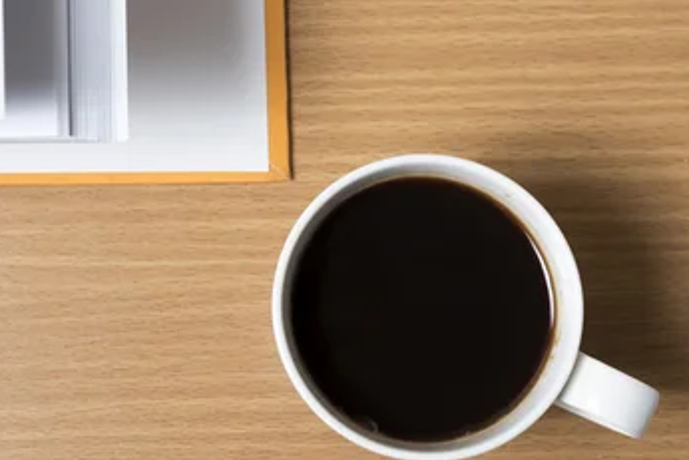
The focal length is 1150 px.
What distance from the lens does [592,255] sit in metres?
0.47

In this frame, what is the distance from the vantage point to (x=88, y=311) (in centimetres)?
46

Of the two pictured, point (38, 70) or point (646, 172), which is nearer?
point (38, 70)

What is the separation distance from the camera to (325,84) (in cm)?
46

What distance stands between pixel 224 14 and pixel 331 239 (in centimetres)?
10

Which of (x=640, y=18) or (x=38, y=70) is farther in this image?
(x=640, y=18)

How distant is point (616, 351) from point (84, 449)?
8.5 inches

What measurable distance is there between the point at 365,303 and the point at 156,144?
107 mm

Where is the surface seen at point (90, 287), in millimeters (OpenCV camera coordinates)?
(-103, 24, 460)

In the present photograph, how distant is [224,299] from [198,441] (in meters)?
0.06

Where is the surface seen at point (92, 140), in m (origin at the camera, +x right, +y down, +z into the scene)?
(-0.09, -0.03, 0.41)

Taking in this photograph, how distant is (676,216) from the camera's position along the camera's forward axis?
468 millimetres

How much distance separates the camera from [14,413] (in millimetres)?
459

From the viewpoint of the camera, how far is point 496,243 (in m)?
0.44

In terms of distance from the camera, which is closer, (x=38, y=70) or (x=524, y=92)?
(x=38, y=70)

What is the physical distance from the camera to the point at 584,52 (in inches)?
18.4

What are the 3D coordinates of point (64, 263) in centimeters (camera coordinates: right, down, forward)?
(-11, 1, 46)

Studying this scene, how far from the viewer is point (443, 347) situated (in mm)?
444

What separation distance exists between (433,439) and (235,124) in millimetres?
145

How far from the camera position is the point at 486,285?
1.46ft

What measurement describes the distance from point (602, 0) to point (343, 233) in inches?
5.6
